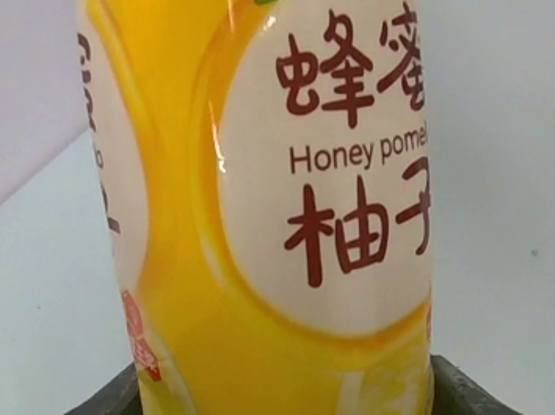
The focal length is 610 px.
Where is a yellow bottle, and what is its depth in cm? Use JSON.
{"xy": [250, 44], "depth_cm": 7.6}
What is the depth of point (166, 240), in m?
0.084
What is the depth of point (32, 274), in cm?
68.0
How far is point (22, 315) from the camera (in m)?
0.662
